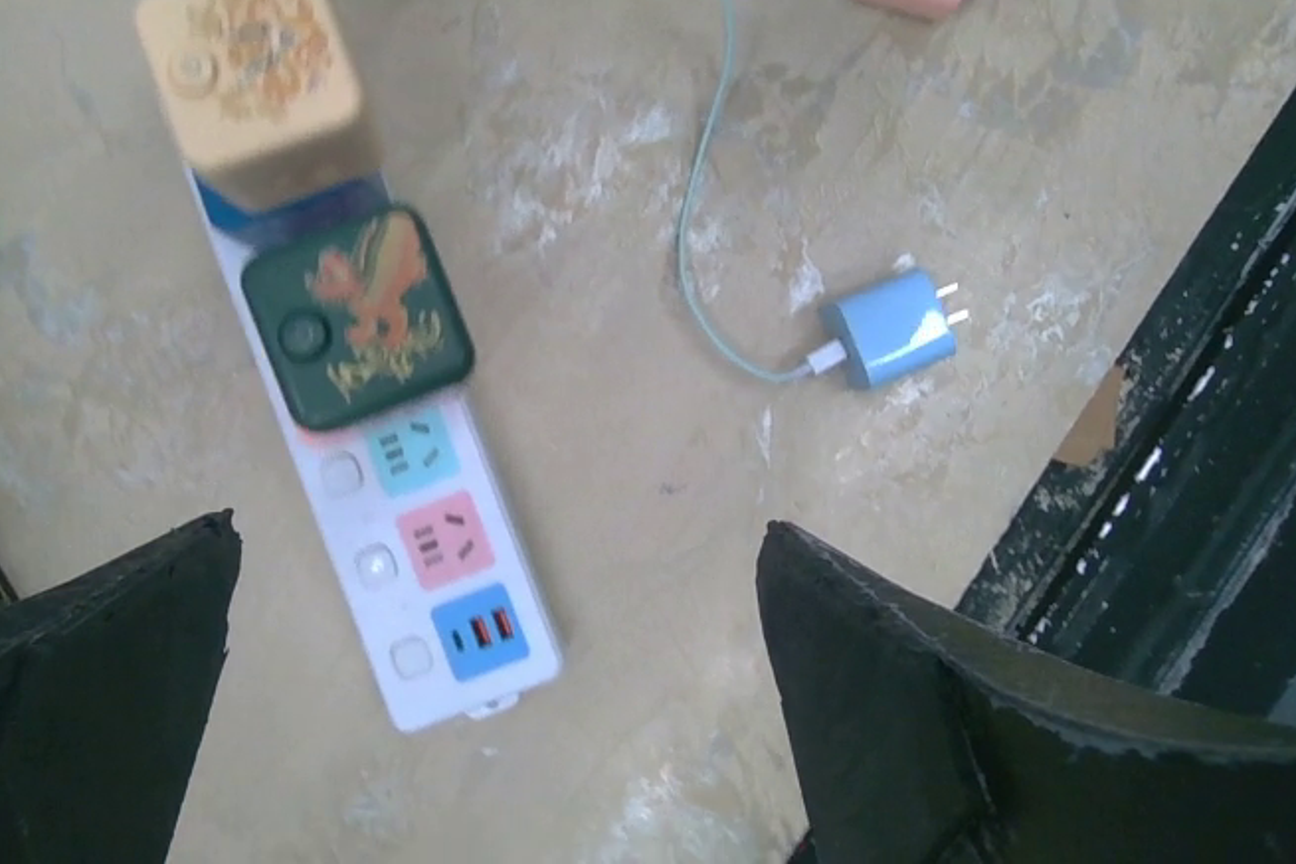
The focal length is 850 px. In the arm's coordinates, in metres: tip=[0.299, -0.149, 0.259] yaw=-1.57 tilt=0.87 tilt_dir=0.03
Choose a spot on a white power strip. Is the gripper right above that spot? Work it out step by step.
White power strip: pixel (398, 477)
Going straight down, the gripper lands at: (536, 464)
Error right in the image ≈ -0.058 m
Error up in the image ≈ -0.005 m
Image right, in the arm's axes = (cos(yaw), sin(yaw)) = (cos(-1.57), sin(-1.57)) = (0.001, -1.000)
Image up, in the arm's axes = (-sin(yaw), cos(yaw)) = (1.000, 0.001)
Move = error right · image right + error up · image up = -0.058 · (0.001, -1.000) + (-0.005) · (1.000, 0.001) = (-0.005, 0.058) m
Goal = tip + move = (0.299, -0.149) + (-0.005, 0.058) = (0.294, -0.091) m
Distance to move = √((-0.005)² + 0.058²) = 0.058 m
Lined up (within 0.02 m)? 0.058 ≥ 0.02, so no
